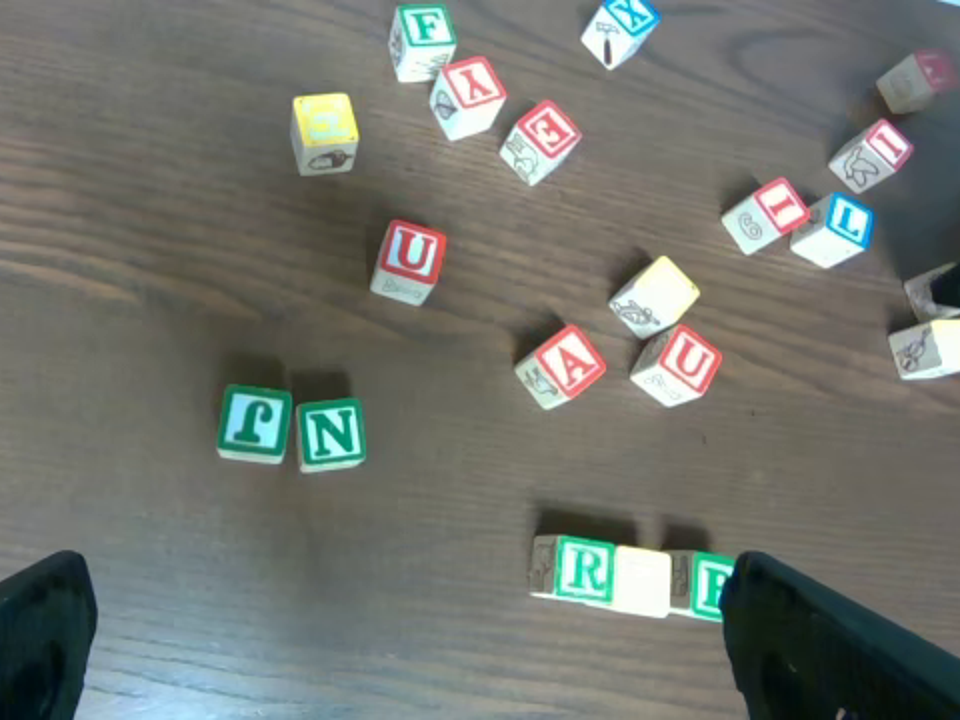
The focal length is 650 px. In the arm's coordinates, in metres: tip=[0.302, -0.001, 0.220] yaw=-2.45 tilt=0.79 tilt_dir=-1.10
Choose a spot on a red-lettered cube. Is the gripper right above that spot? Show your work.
Red-lettered cube: at (565, 367)
Where the gripper would land: (294, 572)
Error right in the picture ≈ 0.128 m
Error up in the picture ≈ 0.102 m
Picture right, in the arm's axes = (cos(yaw), sin(yaw)) = (cos(-2.45), sin(-2.45)) = (-0.770, -0.638)
Picture up, in the arm's axes = (-sin(yaw), cos(yaw)) = (0.638, -0.770)
Move = error right * picture right + error up * picture up = 0.128 * (-0.770, -0.638) + 0.102 * (0.638, -0.770) = (-0.033, -0.160) m
New position = tip + move = (0.302, -0.001) + (-0.033, -0.160) = (0.269, -0.161) m
Distance to move = sqrt((-0.033)^2 + (-0.160)^2) = 0.163 m
Lined up (within 0.02 m)? 0.163 >= 0.02, so no
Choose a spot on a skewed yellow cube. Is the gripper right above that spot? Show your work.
Skewed yellow cube: at (325, 127)
Where the gripper would land: (294, 572)
Error right in the picture ≈ -0.001 m
Error up in the picture ≈ 0.223 m
Picture right, in the arm's axes = (cos(yaw), sin(yaw)) = (cos(-2.45), sin(-2.45)) = (-0.770, -0.638)
Picture up, in the arm's axes = (-sin(yaw), cos(yaw)) = (0.638, -0.770)
Move = error right * picture right + error up * picture up = -0.001 * (-0.770, -0.638) + 0.223 * (0.638, -0.770) = (0.143, -0.171) m
New position = tip + move = (0.302, -0.001) + (0.143, -0.171) = (0.445, -0.172) m
Distance to move = sqrt(0.143^2 + (-0.171)^2) = 0.223 m
Lined up (within 0.02 m)? 0.223 >= 0.02, so no
